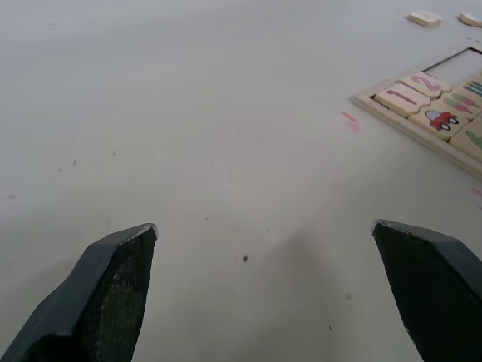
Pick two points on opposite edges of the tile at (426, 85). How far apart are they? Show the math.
True size ≈ 2.9 cm
Opposite edges: (406, 77), (443, 92)
Size in the image = √((443 - 406)² + (92 - 77)²) = 40 px
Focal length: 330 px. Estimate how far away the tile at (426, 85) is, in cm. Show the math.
Distance from the camera = focal length × true size / size in the image = 330 × 2.9 / 40 = 23.9 cm
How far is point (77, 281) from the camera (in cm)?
6.3
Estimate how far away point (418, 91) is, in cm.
23.8
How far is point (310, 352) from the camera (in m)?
0.11
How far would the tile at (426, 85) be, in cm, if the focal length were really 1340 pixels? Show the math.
Distance from the camera = focal length × true size / size in the image = 1340 × 2.9 / 40 = 97.2 cm
